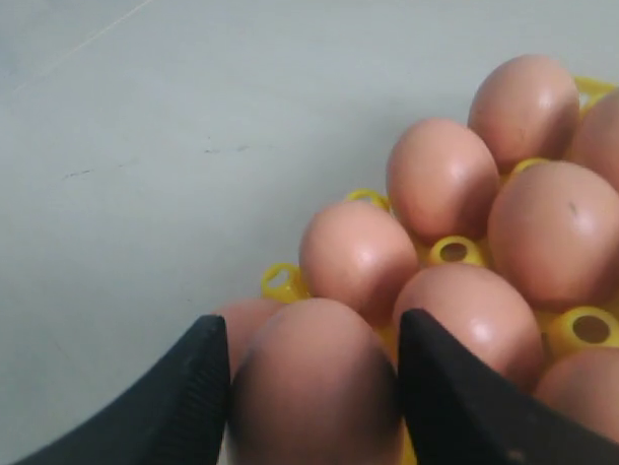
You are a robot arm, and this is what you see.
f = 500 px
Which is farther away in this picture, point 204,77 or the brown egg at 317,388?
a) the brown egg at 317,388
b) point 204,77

b) point 204,77

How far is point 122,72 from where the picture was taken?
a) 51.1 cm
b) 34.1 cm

a) 51.1 cm

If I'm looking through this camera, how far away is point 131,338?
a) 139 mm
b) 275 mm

b) 275 mm

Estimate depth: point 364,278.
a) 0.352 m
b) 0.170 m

b) 0.170 m

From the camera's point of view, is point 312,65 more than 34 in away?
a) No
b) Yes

a) No

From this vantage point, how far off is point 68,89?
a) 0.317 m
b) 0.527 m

b) 0.527 m

